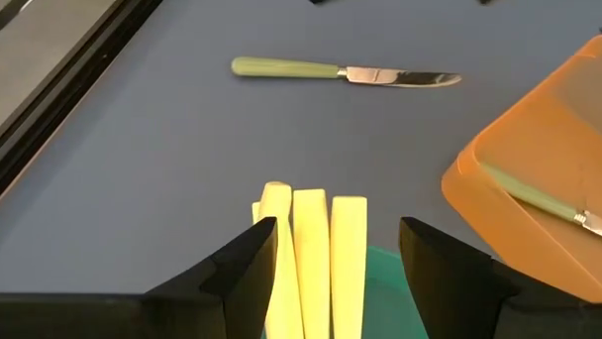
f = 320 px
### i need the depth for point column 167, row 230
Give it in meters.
Approximately 0.244m.

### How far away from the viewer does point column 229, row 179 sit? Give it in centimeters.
Approximately 26.2cm.

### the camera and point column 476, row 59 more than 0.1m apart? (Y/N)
Y.

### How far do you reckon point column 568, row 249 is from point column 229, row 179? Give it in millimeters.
Approximately 284mm.

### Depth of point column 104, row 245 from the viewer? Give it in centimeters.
Approximately 23.7cm.

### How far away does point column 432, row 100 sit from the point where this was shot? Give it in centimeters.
Approximately 30.3cm.

